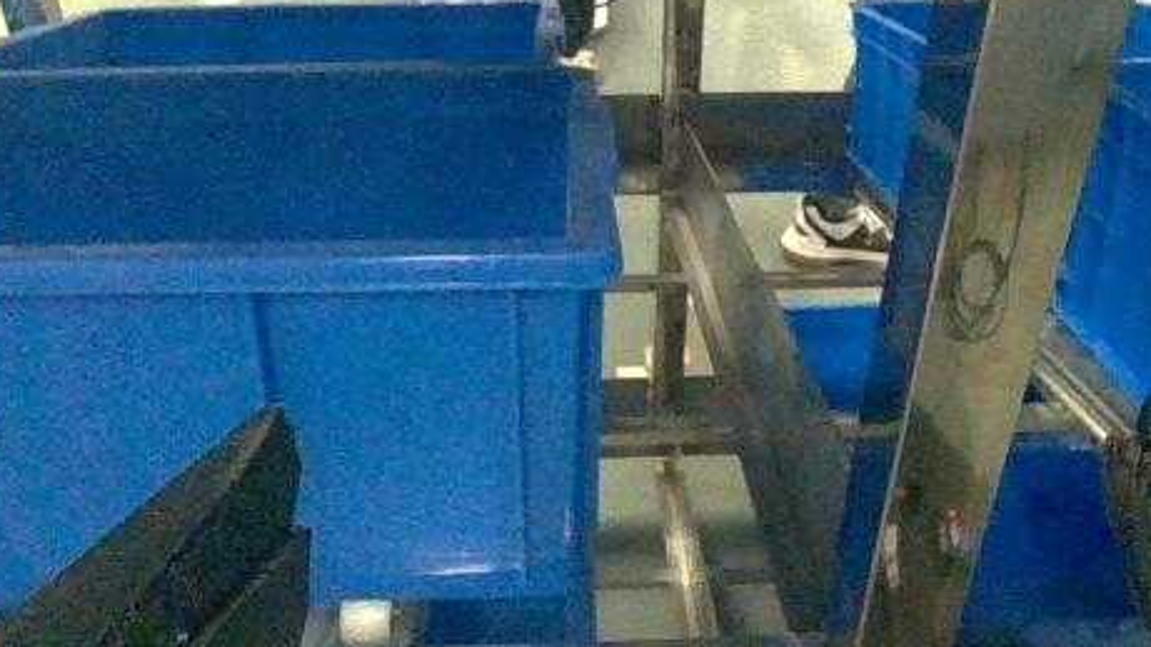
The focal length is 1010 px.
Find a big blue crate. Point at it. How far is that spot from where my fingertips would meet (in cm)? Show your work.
Where the fingertips would meet: pixel (716, 421), depth ~ 10.0 cm
Big blue crate: pixel (450, 31), depth ~ 96.3 cm
Forward = object depth - fingertip depth = 96.3 - 10.0 = 86.3 cm
Right of the fingertips ~ -17.8 cm
Down from the fingertips ~ -17.7 cm
Distance = sqrt(forward**2 + right**2 + down**2) = sqrt(86.3**2 + (-17.8)**2 + (-17.7)**2) = 89.9 cm
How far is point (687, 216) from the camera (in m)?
0.98
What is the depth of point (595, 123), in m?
0.56
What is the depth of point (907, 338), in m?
0.31
